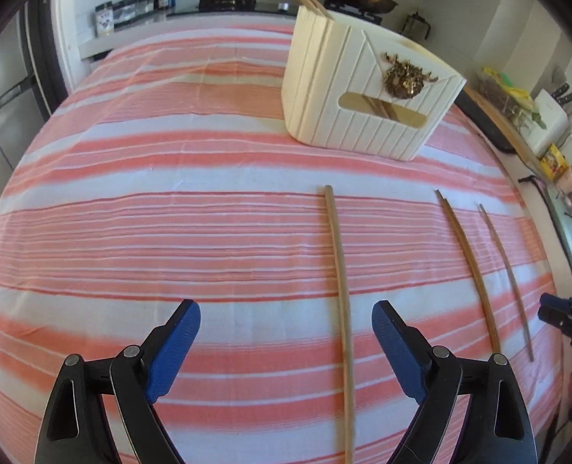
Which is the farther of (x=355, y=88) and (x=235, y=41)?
(x=235, y=41)

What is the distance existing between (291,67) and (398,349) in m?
0.251

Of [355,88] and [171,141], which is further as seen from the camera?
[171,141]

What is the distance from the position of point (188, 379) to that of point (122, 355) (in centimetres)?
5.8

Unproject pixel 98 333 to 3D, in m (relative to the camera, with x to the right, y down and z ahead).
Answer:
(-0.118, 0.063, 0.102)

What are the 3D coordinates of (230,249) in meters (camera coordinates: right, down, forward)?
(-0.036, 0.011, 0.149)

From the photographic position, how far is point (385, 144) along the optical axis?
212 mm

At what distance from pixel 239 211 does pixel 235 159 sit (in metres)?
0.054

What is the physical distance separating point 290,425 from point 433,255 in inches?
6.81

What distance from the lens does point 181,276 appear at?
133 mm

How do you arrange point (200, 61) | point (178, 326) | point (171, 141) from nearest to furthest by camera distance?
1. point (178, 326)
2. point (171, 141)
3. point (200, 61)

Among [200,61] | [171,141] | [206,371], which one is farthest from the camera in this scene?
[200,61]

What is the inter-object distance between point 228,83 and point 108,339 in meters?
0.300

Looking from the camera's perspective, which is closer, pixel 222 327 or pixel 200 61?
pixel 222 327

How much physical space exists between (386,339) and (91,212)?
0.710ft

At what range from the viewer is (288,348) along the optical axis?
4.89 inches

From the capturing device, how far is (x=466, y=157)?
287 mm

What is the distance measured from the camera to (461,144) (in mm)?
305

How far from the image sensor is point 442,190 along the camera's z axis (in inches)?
8.87

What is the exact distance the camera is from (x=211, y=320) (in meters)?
0.124

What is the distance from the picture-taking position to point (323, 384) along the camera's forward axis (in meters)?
0.116

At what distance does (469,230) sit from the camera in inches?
8.07

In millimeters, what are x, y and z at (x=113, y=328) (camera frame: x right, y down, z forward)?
(-106, 58, 107)
